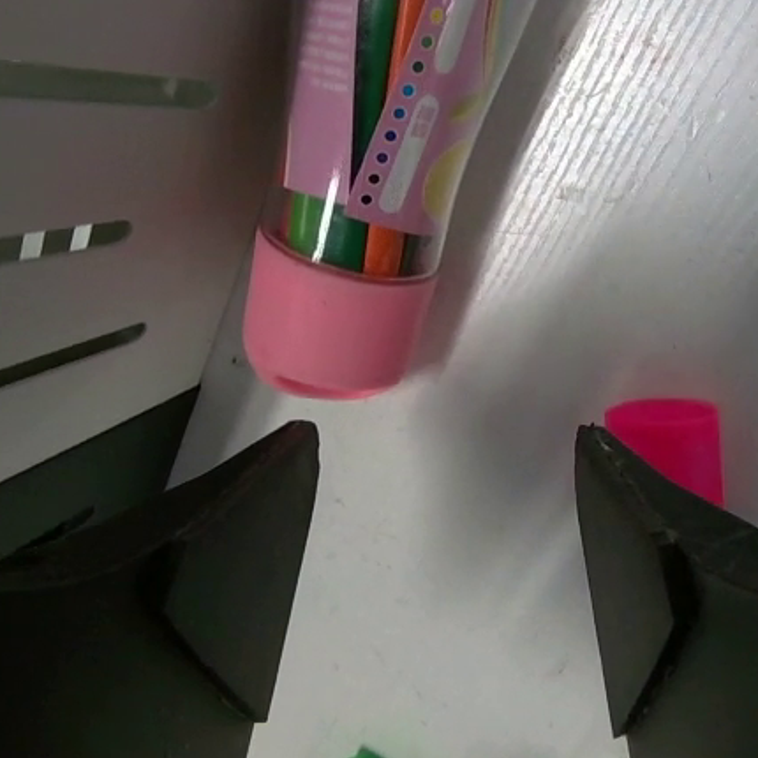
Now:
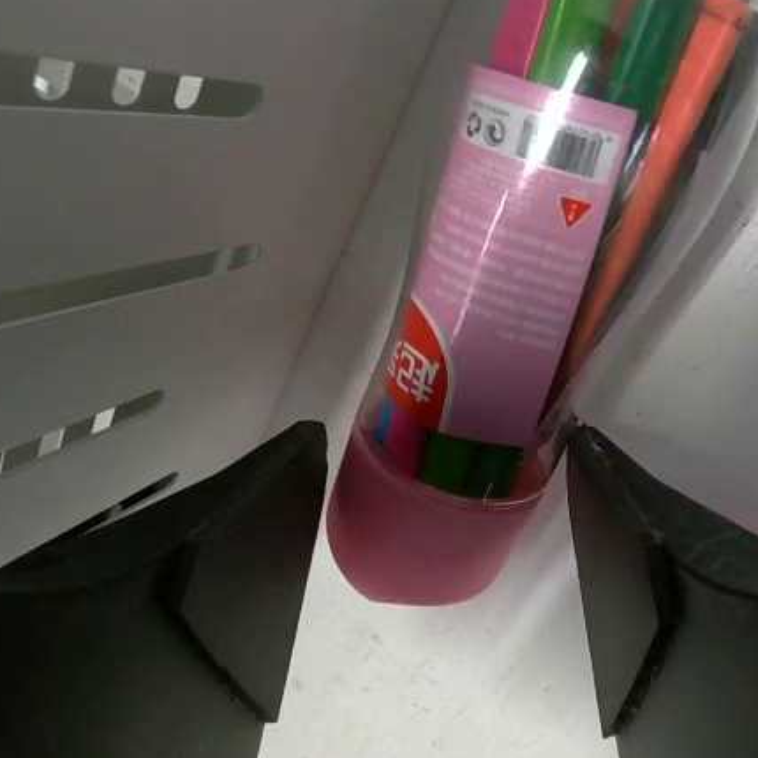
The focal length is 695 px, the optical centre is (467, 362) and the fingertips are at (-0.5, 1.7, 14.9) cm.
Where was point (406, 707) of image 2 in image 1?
[370, 567]
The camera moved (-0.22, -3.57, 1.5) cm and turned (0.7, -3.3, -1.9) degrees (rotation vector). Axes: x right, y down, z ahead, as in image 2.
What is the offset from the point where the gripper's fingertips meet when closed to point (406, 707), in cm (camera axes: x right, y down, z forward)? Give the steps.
Match in image 1: (370, 567)
Lens distortion: small
With the camera's turn undone = (370, 567) rotated by (-0.7, 3.3, 1.9) degrees = (403, 572)
Disparity in y = 572 - 707 = -135 px
Pixels from centre = 572 - 362 = 210 px
Depth = (focal length * move down - pixels from centre * move ahead) / disparity = (695 * (-3.57) - 210 * 1.5) / (-135) = (-2481.15 - 315) / (-135) = -2796.15 / (-135) = 20.7 cm
Right of the camera = (x - centre x) * depth / focal length = (406 - 467) * 20.7 / 695 = -1.8 cm
Down from the camera = (y - centre y) * depth / focal length = (707 - 362) * 20.7 / 695 = 10.3 cm
Offset = (right, down, depth) - fingertips = (-1.8, 10.3, 20.7) - (-0.5, 1.7, 14.9) = (-1.3, 8.6, 5.8) cm
Between the fingers? no
